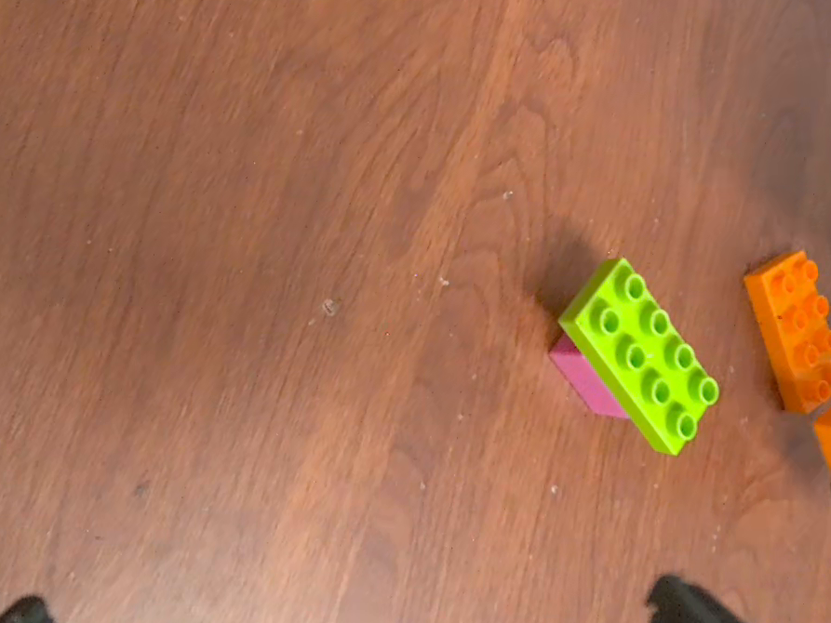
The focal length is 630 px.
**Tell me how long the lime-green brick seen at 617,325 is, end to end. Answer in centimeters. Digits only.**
6

